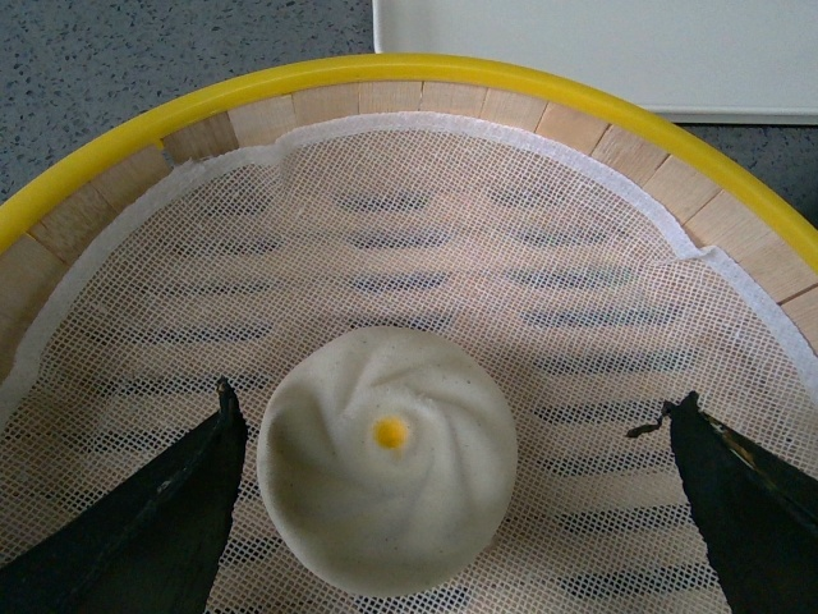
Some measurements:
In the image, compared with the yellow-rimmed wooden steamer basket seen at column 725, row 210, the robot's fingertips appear lower.
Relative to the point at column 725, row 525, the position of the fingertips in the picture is higher.
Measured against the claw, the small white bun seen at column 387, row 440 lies left.
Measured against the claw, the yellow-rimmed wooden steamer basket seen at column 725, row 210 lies right.
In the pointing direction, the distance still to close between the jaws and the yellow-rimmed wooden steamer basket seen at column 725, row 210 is 5 cm.
